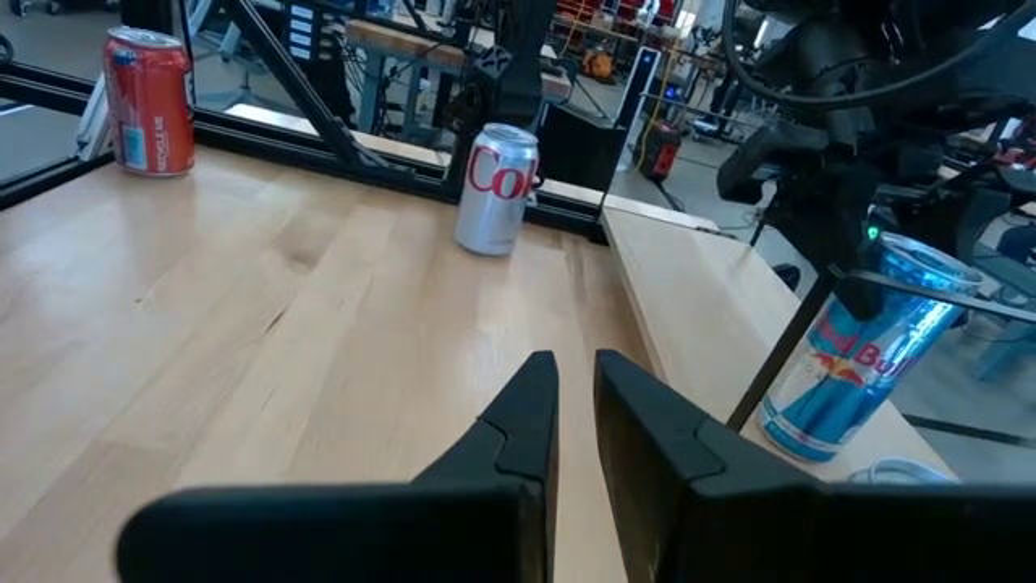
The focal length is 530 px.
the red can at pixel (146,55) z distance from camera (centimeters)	45.4
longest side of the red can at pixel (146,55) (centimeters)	12.7
